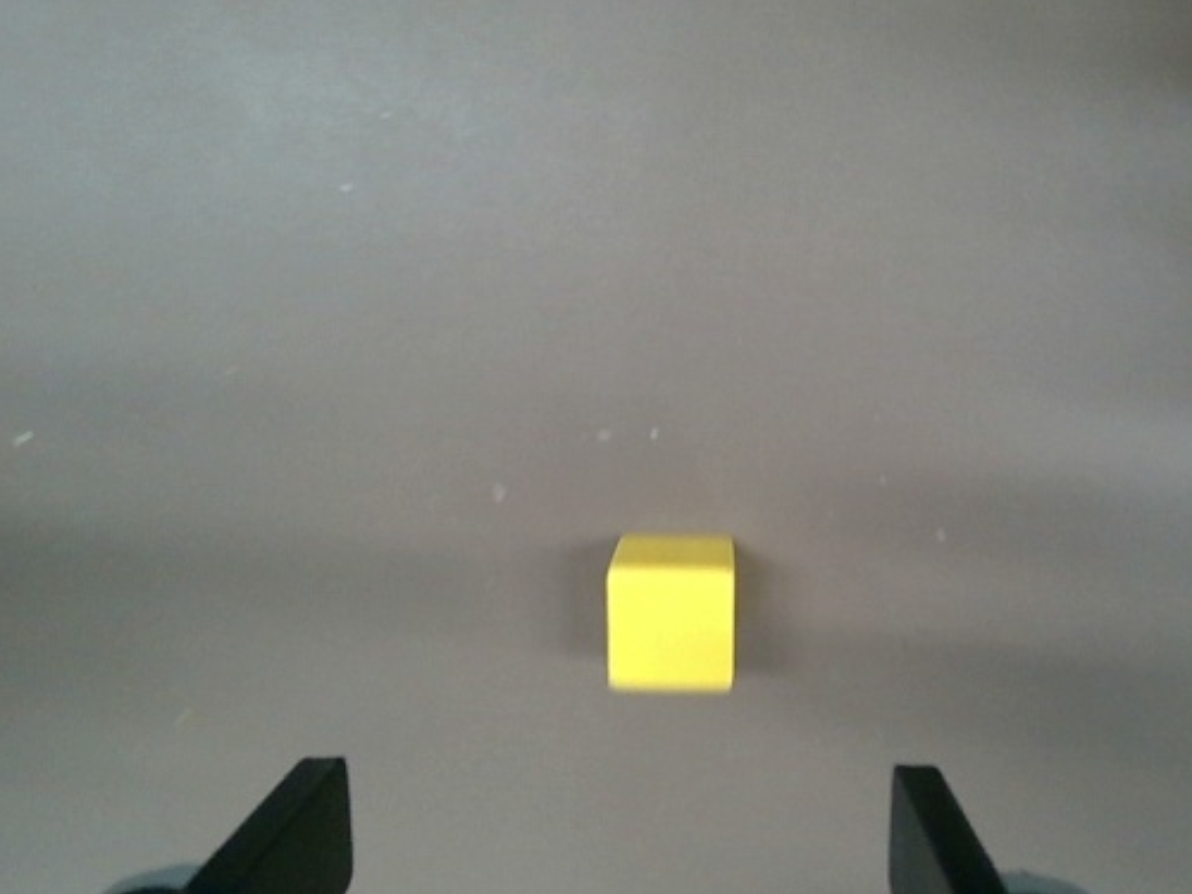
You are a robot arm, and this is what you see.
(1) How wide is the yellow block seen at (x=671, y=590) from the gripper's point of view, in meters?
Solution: 0.049 m.
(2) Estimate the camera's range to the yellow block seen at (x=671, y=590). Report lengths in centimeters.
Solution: 36.1 cm.
